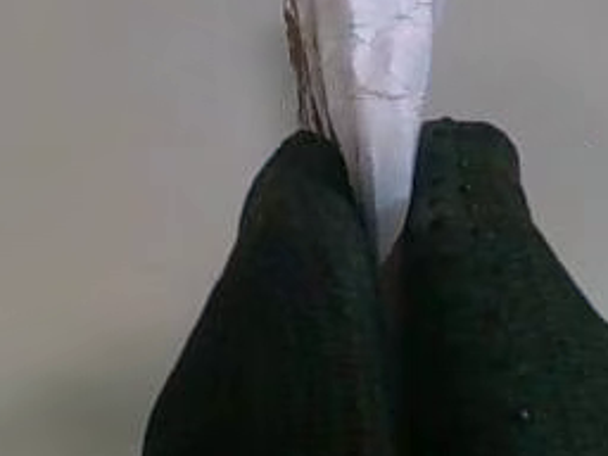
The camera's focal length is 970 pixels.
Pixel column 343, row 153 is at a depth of 9 cm.
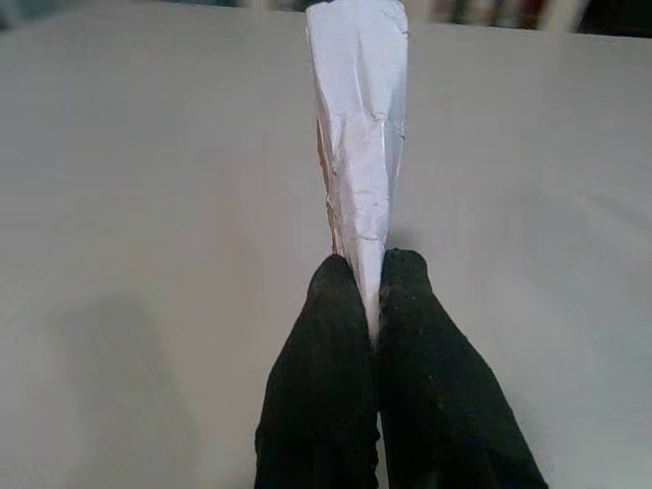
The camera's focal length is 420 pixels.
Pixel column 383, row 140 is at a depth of 9 cm.
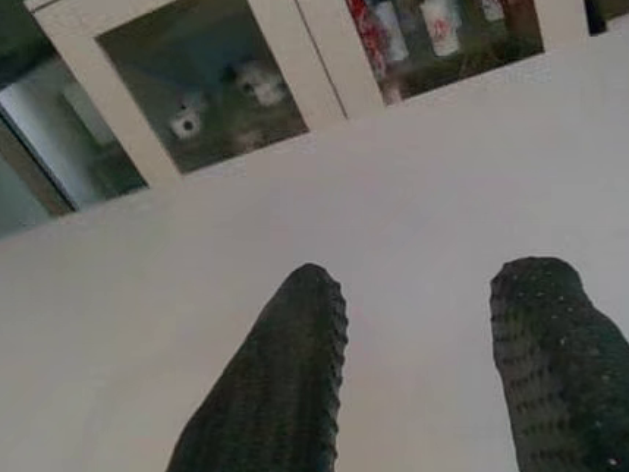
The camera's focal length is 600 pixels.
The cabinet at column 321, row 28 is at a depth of 85 cm.
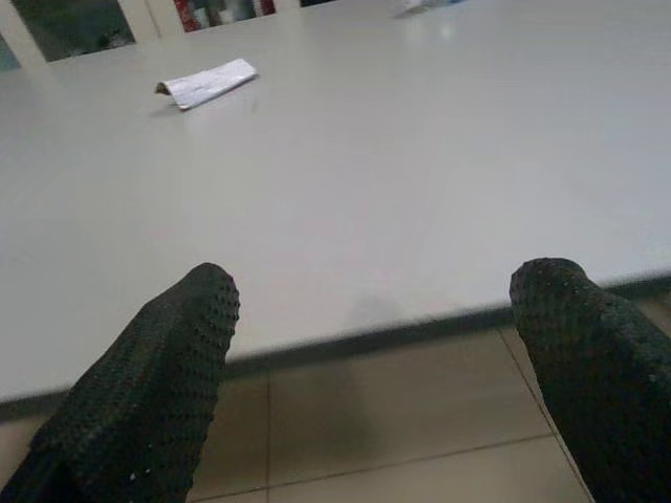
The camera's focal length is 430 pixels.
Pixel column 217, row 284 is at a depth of 9 cm.
